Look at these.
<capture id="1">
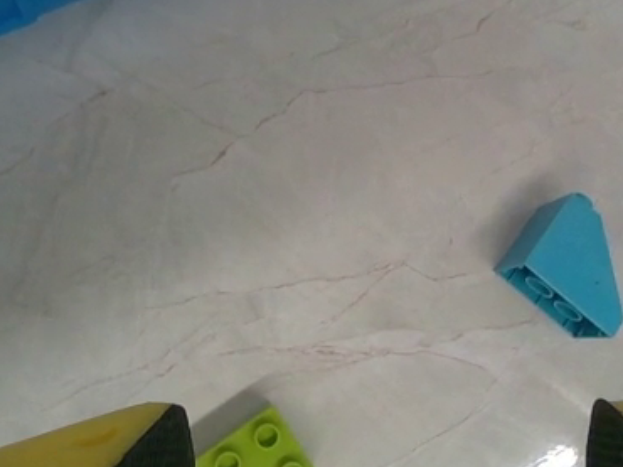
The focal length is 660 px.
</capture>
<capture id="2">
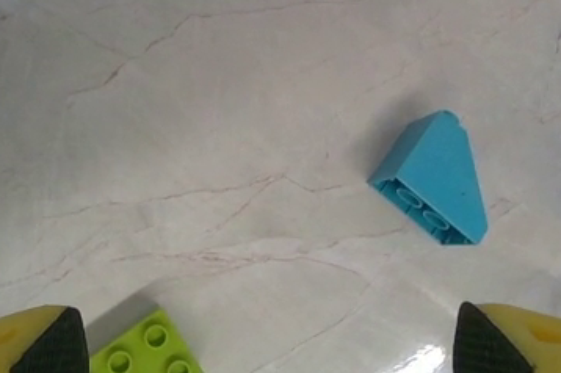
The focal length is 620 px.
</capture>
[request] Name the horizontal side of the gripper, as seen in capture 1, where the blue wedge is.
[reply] Right.
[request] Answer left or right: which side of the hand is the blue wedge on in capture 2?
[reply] Right.
